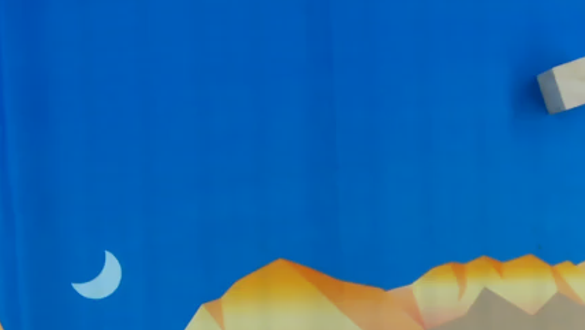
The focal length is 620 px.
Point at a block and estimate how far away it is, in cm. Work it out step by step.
Position in the image: (570, 82)
Endpoints: (564, 63), (579, 106)
Span in the image = sqrt((579 - 564)**2 + (106 - 63)**2) = 46 px
Physical span ~ 3.1 cm
Distance = focal length * physical span / span in the image = 620 * 3.1 / 46 = 41.8 cm
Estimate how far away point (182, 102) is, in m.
0.448
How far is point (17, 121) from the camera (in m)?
0.447
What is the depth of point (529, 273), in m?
0.452
